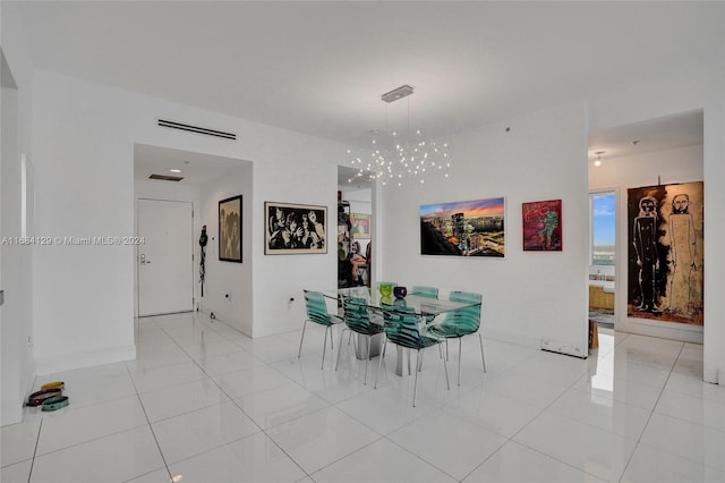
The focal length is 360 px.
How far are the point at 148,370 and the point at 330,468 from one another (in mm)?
2486

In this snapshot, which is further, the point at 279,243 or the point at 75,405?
the point at 279,243

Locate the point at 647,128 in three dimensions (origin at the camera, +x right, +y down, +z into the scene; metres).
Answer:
(3.17, -1.25, 3.96)

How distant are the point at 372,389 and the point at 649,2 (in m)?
3.55

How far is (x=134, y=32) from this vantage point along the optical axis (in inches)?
110

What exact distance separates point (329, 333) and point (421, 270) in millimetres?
1742

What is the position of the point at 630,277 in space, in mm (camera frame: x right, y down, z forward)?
(3901, 520, 5195)

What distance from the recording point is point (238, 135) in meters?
4.69

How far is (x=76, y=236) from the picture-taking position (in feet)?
11.8

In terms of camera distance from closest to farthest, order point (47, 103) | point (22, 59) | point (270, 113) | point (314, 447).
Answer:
1. point (314, 447)
2. point (22, 59)
3. point (47, 103)
4. point (270, 113)

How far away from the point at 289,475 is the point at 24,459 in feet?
5.23

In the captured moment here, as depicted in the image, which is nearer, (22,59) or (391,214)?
(22,59)

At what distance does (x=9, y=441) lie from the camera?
7.47ft

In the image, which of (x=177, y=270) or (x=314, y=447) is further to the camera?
(x=177, y=270)

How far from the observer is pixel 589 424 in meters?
2.52

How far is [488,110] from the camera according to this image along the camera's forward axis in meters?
4.36

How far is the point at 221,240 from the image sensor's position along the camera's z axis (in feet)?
19.1

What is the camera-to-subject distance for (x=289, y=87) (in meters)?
3.74

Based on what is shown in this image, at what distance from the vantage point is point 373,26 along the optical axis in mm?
2693

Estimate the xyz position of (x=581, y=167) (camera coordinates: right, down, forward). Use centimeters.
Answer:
(248, -84, 404)

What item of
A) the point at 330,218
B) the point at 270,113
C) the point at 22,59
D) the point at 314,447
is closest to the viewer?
the point at 314,447

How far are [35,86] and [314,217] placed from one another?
3.32 meters

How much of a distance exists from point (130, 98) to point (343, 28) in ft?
8.65
